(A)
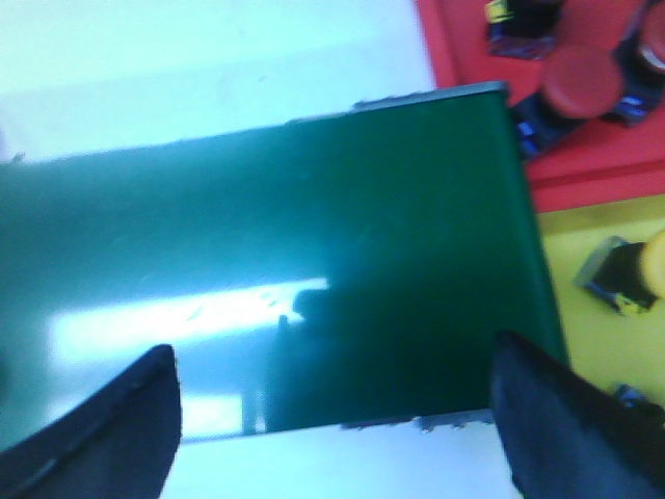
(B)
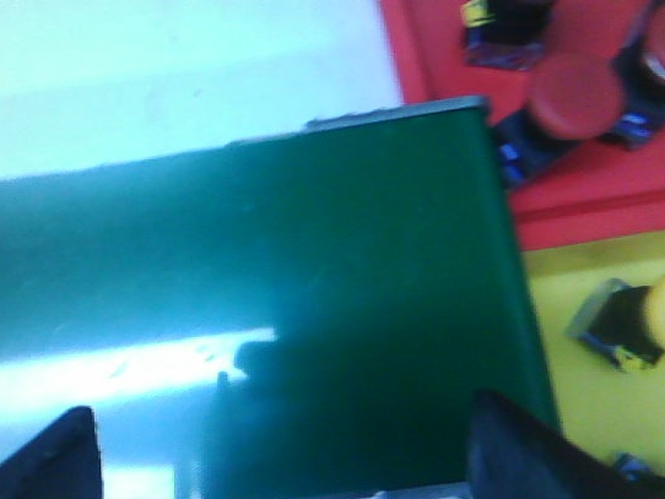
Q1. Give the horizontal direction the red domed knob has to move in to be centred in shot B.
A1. left

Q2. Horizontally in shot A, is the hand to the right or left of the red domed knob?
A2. left

